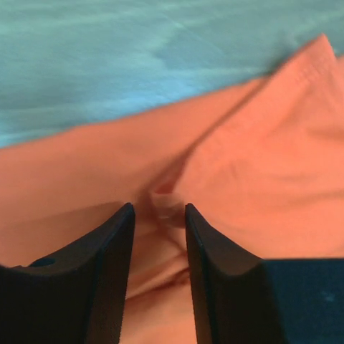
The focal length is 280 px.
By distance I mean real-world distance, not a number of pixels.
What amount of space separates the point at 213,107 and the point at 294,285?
14.9 centimetres

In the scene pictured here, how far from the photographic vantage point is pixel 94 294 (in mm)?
77

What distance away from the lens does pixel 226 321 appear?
0.060 meters

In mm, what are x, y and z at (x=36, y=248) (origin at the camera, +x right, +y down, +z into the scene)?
(-68, 38, 139)

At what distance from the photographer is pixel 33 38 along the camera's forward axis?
5.10 inches

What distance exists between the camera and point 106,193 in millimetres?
150

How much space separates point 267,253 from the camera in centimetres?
19.2

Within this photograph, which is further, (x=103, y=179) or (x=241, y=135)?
(x=241, y=135)

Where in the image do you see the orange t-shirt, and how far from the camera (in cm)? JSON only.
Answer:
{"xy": [282, 158], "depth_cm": 18.6}

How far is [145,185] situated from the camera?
15.7 cm

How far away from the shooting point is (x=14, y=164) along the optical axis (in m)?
0.130

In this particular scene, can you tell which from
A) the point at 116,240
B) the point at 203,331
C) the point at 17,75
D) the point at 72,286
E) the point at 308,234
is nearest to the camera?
the point at 72,286

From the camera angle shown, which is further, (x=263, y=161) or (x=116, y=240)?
(x=263, y=161)

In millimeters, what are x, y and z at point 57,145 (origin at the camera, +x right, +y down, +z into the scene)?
(-56, -13, 137)

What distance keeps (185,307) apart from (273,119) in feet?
0.433

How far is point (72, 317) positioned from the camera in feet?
0.200

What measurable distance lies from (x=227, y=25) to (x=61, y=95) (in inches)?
4.22

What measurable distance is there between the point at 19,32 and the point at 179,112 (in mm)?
87
